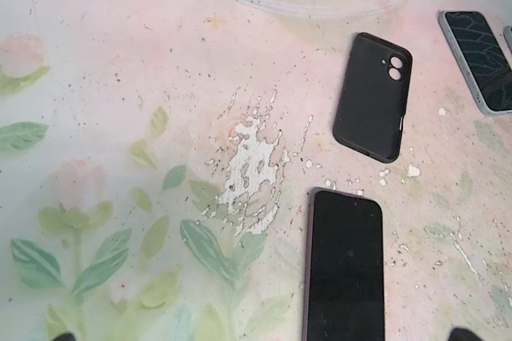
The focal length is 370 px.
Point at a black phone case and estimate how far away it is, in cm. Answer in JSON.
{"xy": [374, 97], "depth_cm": 42.4}
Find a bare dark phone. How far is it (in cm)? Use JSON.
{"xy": [344, 286], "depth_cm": 32.4}
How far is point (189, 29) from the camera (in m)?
0.406
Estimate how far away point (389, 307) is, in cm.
33.6
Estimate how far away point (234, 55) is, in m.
0.407
